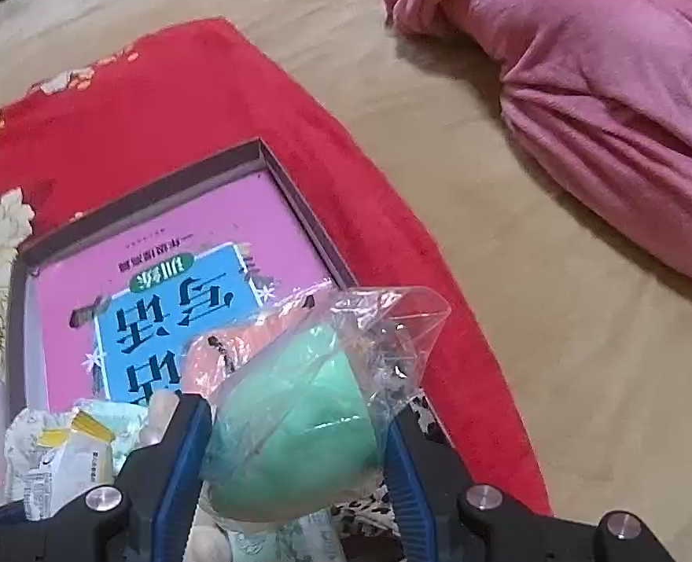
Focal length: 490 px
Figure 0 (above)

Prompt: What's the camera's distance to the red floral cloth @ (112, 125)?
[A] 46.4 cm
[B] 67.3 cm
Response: A

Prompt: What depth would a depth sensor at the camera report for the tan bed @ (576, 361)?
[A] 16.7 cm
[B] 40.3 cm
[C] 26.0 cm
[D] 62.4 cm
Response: C

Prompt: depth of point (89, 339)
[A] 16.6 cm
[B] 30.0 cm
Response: B

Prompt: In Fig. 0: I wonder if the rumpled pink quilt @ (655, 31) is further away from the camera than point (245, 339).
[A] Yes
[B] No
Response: A

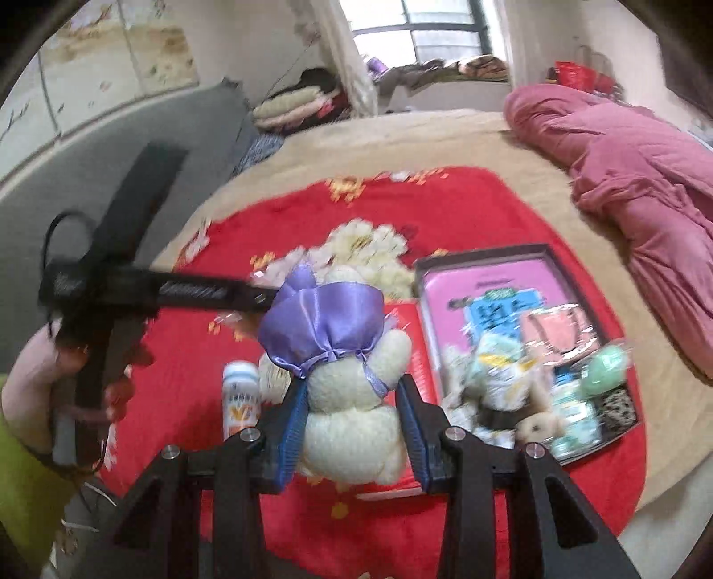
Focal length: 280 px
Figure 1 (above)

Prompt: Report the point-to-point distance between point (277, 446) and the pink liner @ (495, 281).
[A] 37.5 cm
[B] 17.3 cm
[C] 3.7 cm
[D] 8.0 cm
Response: A

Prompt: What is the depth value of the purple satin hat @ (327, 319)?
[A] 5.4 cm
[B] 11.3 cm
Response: B

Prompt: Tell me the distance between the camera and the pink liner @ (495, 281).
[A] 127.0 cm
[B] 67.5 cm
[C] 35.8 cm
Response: C

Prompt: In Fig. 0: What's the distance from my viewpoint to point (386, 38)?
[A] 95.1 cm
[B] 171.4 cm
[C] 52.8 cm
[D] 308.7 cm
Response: C

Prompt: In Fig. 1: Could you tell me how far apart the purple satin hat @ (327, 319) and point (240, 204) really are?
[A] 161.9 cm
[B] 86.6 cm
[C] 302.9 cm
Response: B

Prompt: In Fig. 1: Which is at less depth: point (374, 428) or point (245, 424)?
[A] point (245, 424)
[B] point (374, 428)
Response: B

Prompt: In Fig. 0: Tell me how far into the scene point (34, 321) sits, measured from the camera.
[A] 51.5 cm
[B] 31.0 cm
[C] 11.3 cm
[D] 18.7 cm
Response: B

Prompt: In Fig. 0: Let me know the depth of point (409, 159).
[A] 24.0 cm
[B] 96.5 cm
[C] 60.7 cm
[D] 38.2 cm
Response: D

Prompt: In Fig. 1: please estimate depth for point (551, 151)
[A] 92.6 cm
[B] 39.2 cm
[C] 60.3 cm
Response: C

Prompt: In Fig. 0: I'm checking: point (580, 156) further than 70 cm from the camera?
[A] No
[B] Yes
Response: A

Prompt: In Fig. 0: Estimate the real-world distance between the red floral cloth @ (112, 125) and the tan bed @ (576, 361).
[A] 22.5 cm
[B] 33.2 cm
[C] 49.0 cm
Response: C

